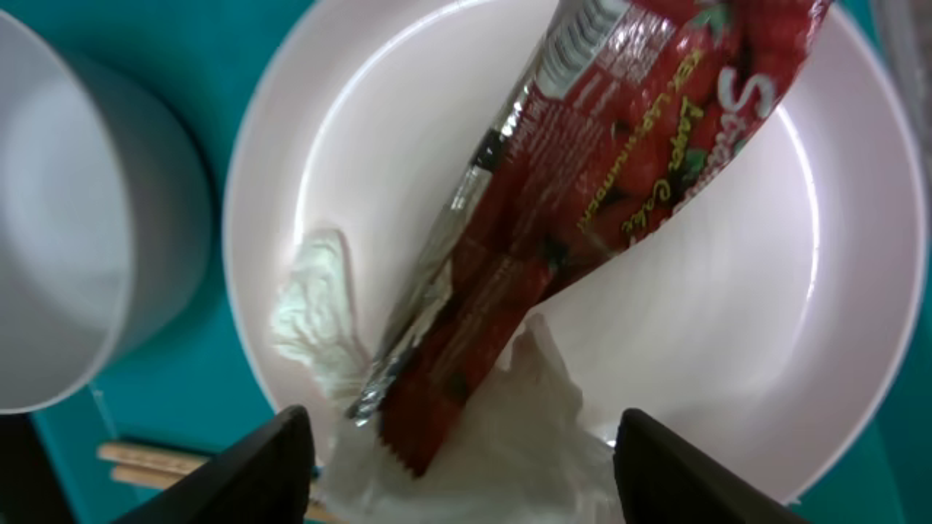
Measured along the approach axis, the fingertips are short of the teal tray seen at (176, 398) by 7 centimeters.
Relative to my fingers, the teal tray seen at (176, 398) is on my left.
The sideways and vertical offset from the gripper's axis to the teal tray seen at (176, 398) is 11 centimeters to the left and 5 centimeters down.
